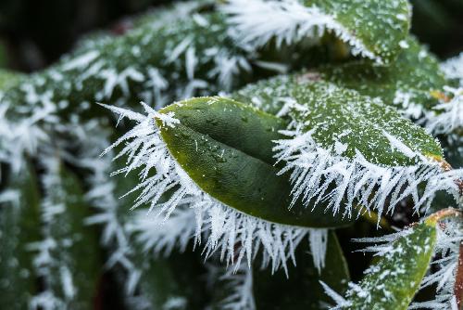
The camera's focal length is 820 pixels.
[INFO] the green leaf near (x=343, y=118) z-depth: 0.198 metres
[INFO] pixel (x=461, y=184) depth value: 0.188 metres
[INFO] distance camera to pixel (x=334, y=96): 0.212 metres
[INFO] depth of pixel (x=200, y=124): 0.187 metres
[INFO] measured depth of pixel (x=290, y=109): 0.211 metres
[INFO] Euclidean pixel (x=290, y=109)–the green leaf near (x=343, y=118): 0.018 metres
